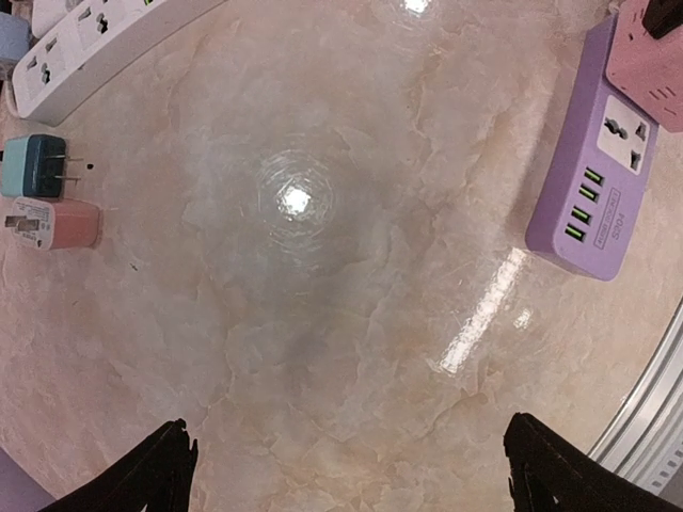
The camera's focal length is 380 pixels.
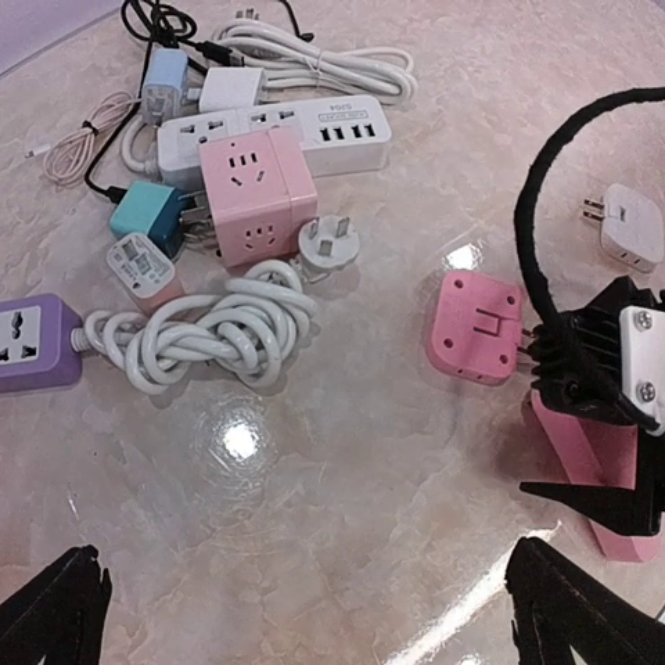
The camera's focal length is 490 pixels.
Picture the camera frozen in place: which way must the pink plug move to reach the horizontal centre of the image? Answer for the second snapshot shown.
Left
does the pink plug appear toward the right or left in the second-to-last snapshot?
Left
